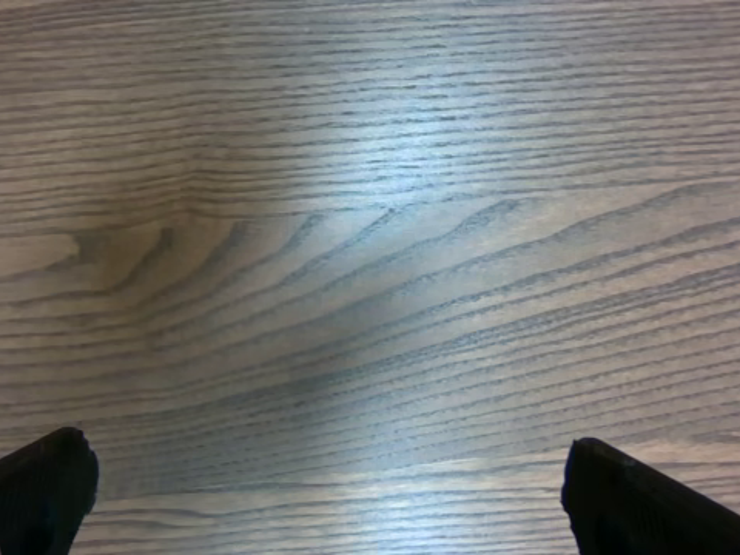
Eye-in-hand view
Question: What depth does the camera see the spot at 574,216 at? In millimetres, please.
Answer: 226

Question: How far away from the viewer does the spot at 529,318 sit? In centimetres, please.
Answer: 23.1

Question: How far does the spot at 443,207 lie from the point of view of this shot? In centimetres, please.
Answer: 21.7

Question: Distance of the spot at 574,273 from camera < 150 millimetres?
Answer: No.

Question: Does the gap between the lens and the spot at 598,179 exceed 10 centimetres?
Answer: Yes.

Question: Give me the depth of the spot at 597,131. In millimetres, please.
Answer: 221

